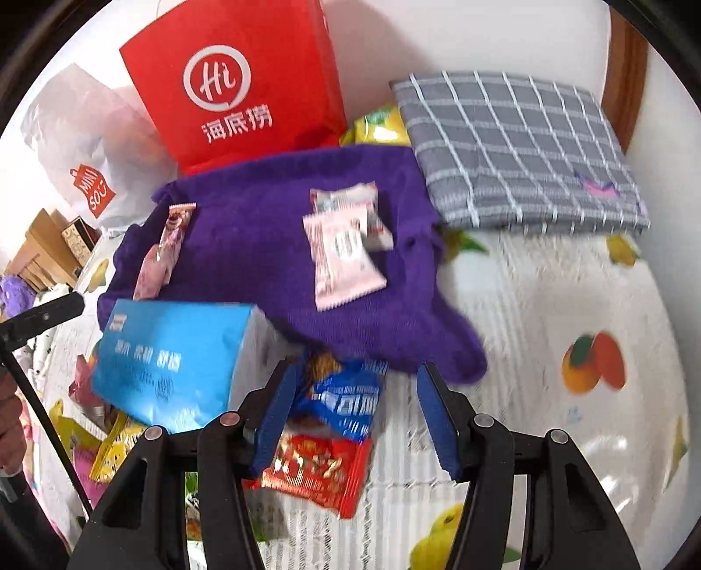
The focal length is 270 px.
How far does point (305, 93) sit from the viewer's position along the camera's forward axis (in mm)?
214

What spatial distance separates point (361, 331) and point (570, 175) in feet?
0.969

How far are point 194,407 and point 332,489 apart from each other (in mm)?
88

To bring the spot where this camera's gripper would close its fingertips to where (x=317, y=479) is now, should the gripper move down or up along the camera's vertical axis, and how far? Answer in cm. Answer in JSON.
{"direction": "down", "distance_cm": 6.3}

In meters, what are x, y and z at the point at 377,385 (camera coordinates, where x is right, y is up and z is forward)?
(0.013, -0.051, 0.154)

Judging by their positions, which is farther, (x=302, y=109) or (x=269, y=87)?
(x=302, y=109)

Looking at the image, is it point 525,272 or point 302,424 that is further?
point 525,272

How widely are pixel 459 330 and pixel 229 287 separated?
19.1 centimetres

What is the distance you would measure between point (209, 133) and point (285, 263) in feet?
0.675

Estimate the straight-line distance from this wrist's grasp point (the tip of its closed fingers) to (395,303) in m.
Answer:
0.057

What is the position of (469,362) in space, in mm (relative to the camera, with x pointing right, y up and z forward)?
(70, -40, 155)

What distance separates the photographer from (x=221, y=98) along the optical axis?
8.08 inches

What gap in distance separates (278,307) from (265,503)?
0.147 metres

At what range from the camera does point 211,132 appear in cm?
24.4

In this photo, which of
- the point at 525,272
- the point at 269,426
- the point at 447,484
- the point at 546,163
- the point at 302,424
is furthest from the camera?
the point at 546,163

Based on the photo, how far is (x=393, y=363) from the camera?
0.541 feet

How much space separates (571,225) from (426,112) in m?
0.194

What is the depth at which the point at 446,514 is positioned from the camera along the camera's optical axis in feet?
0.386

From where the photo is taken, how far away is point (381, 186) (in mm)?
251

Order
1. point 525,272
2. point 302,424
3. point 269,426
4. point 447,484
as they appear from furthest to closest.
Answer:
point 525,272, point 302,424, point 447,484, point 269,426

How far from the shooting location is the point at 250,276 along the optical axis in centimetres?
22.6

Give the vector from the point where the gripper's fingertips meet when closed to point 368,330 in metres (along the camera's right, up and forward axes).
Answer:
(0.006, 0.018, 0.026)

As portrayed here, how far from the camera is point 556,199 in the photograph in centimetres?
19.6

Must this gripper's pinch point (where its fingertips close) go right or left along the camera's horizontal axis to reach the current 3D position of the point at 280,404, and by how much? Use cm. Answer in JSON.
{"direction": "left", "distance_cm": 2.9}

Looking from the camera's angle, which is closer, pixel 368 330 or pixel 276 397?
pixel 276 397

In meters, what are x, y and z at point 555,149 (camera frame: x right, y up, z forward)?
(0.242, 0.181, 0.222)

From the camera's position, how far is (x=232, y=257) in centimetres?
24.1
